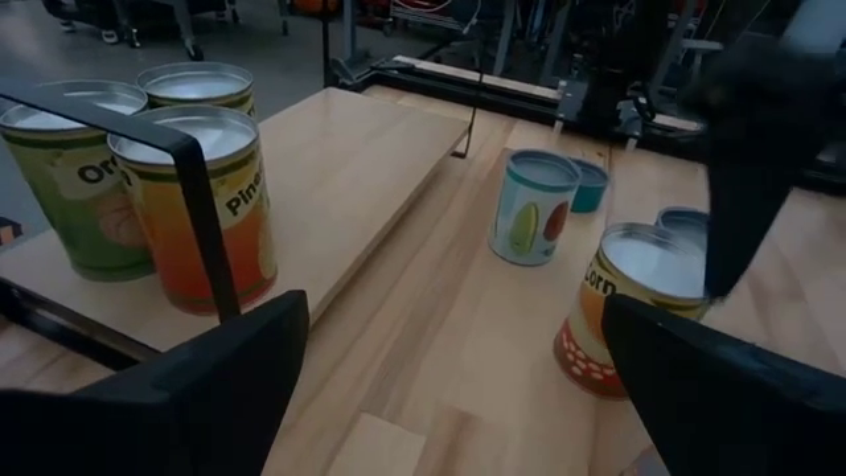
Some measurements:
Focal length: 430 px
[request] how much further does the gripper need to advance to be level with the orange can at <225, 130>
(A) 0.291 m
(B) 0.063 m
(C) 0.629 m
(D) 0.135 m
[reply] D
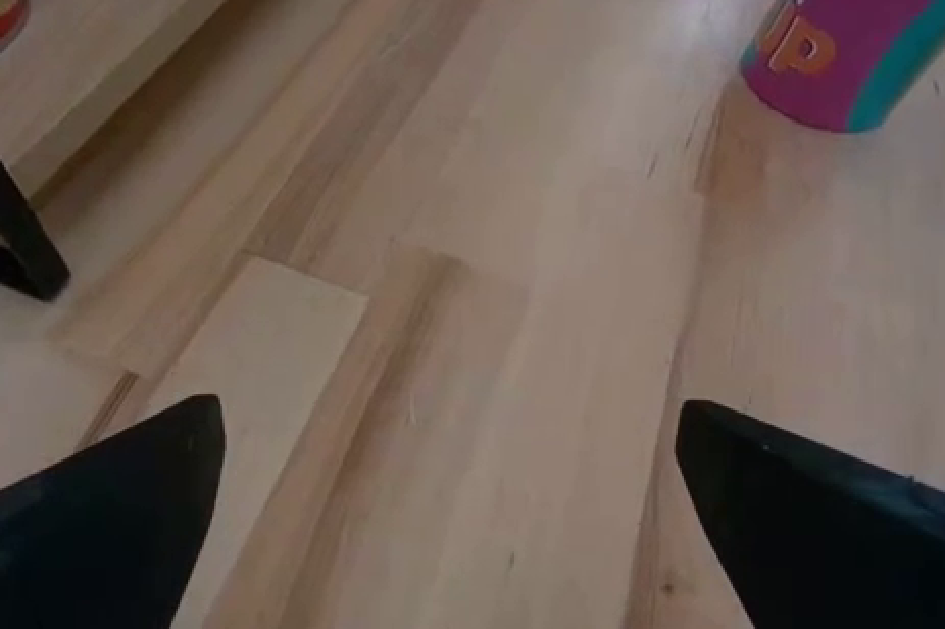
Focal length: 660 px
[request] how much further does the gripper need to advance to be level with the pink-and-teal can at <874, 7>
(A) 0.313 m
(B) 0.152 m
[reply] B
